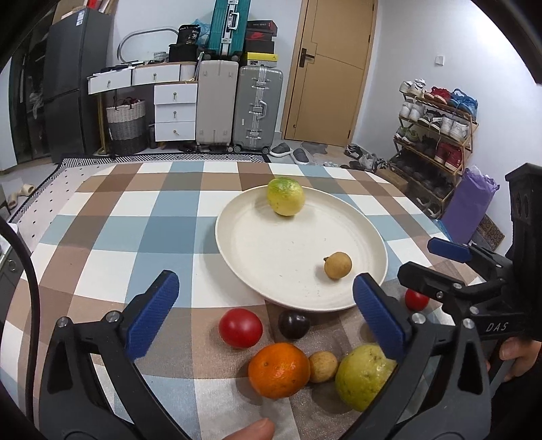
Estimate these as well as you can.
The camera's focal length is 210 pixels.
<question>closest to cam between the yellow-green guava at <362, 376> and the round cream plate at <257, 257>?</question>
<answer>the yellow-green guava</answer>
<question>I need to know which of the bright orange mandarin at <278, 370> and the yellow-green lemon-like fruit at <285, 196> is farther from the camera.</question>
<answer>the yellow-green lemon-like fruit</answer>
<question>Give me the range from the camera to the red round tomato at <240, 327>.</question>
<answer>5.0 in</answer>
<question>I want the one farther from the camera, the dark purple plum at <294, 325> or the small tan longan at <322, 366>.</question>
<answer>the dark purple plum</answer>
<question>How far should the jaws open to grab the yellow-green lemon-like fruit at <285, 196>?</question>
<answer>1.9 in</answer>
